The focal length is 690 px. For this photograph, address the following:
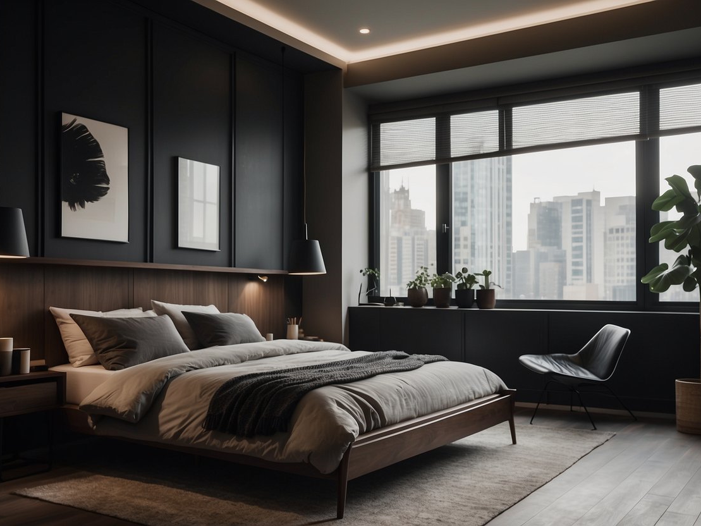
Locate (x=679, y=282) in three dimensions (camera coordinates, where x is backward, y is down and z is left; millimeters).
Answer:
(-5067, 140, -2387)

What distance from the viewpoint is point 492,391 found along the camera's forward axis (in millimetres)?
4563

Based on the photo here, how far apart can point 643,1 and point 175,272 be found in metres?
4.10

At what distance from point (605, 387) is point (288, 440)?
3.47m

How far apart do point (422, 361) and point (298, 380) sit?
1.19 m

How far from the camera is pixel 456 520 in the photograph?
3.06 meters

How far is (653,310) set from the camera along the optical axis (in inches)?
228

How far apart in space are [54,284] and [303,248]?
2170 millimetres

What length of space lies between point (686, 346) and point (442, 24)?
10.7ft

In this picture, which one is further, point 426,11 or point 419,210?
point 419,210

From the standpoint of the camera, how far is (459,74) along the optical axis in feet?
20.3

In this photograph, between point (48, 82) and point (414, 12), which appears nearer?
point (48, 82)

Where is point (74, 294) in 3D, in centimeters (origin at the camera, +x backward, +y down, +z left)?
(-445, 20, 178)

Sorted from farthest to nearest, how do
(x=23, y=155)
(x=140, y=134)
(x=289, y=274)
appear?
(x=289, y=274) → (x=140, y=134) → (x=23, y=155)

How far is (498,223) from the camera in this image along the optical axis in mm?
6606

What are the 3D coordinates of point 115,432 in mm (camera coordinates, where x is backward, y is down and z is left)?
(-3757, 925, 1281)

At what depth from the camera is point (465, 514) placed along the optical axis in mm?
3148

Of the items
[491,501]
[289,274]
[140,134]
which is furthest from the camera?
[289,274]

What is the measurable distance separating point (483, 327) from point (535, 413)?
994 mm

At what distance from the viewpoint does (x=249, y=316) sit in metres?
5.96

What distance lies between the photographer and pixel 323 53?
6.32 meters

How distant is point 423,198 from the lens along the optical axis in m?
7.01
